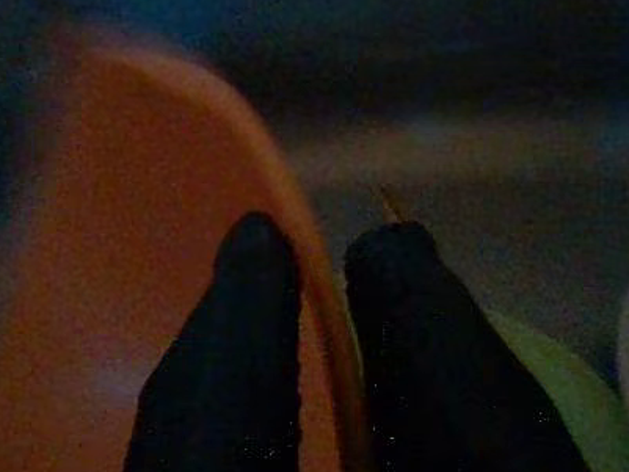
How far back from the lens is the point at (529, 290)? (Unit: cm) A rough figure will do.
About 25 cm from the camera.
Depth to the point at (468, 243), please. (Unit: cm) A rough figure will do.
It's roughly 27 cm from the lens.
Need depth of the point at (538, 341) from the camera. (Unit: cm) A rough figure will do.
I'd estimate 23 cm.
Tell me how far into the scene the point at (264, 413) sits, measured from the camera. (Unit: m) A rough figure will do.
Maybe 0.06 m.
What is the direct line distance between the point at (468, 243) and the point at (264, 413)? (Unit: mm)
214 mm or so.
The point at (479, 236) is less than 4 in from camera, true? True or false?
false
